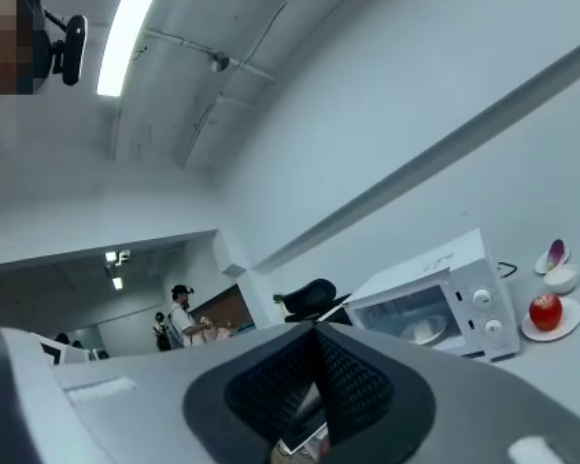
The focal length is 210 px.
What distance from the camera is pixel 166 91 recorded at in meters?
1.804

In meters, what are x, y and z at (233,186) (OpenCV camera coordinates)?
(-0.749, -0.598, 2.692)

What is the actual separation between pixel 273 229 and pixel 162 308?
4.598m

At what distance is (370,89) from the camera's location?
4.087 ft

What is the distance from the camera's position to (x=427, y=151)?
1.096 metres

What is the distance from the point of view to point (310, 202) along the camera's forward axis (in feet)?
6.033

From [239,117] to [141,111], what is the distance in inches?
44.51

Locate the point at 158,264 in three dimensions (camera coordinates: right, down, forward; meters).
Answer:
(-3.494, 0.863, 5.147)

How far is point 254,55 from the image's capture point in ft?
5.286

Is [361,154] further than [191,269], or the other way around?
[191,269]

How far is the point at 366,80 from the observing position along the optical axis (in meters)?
1.251

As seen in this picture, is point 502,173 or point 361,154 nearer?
point 502,173

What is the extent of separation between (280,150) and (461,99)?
160.5 cm

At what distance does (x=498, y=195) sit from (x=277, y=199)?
6.221 ft

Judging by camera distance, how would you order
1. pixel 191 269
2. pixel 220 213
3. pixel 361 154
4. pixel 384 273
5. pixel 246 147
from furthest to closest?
pixel 191 269 → pixel 220 213 → pixel 246 147 → pixel 361 154 → pixel 384 273

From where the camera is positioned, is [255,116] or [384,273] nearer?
[384,273]

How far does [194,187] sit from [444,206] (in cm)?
294.0

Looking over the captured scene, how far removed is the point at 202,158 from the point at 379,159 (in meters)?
2.479

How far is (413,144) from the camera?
1.135 meters

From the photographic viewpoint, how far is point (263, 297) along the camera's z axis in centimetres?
264.4

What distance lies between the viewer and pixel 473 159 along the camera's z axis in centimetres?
96.6

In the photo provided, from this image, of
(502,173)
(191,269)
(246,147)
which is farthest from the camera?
(191,269)

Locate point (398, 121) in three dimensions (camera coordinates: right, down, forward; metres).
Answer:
(0.716, -0.753, 1.166)
